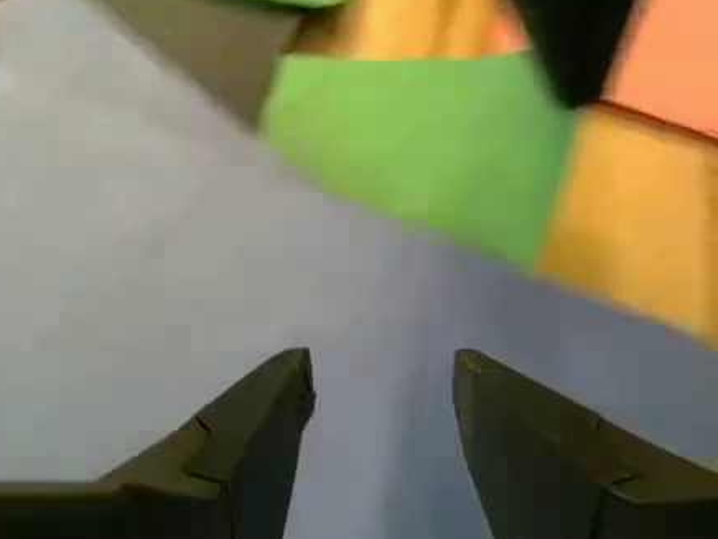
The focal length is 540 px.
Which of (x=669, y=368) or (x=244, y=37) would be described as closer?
(x=669, y=368)

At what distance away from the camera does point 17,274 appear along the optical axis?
0.186 meters

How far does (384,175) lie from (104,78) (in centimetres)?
13.3

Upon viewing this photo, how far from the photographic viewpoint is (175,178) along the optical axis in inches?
8.46

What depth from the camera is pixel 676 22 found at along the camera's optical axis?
1.002ft

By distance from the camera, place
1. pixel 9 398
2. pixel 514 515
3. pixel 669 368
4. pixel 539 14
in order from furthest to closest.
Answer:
pixel 669 368
pixel 9 398
pixel 539 14
pixel 514 515

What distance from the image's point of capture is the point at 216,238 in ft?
0.673

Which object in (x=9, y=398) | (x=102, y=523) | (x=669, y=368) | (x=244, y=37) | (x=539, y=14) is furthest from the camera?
(x=244, y=37)

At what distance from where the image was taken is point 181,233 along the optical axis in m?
0.204

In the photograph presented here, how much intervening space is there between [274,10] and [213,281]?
5.99 inches

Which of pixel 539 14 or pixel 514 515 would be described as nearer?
pixel 514 515

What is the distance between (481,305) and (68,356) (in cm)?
15.1

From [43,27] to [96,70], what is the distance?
0.127 feet

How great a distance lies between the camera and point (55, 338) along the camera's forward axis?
17.8 cm

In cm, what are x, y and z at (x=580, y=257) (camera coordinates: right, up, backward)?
(9.1, 0.5, -22.6)

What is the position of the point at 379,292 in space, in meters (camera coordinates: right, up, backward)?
(0.008, -0.009, -0.205)

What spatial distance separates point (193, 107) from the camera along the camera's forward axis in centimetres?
23.3

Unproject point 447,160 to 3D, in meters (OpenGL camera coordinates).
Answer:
(0.038, 0.047, -0.237)

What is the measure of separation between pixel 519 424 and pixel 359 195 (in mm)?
157

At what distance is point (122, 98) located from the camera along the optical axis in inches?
9.05

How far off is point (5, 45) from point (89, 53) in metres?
0.038

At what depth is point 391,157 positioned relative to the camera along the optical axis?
9.22 inches
